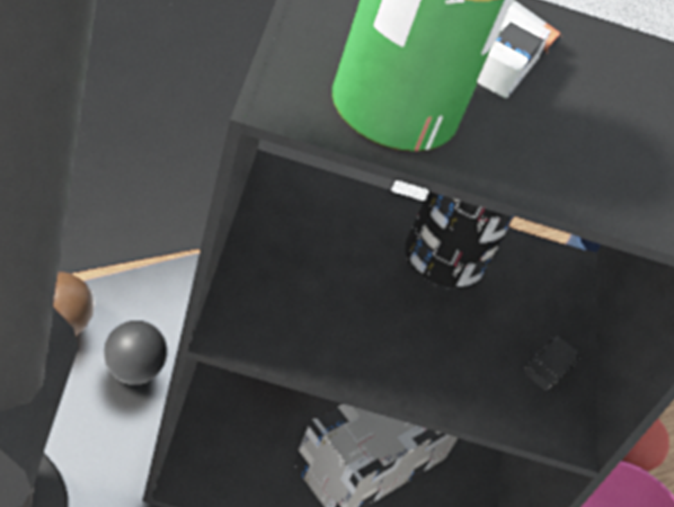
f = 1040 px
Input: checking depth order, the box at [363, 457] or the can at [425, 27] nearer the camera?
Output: The can
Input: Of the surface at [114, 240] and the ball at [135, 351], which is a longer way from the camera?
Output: The surface at [114, 240]
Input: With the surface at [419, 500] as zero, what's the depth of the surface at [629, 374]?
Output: -20.2 centimeters
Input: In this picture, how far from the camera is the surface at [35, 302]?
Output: 57.3 centimeters
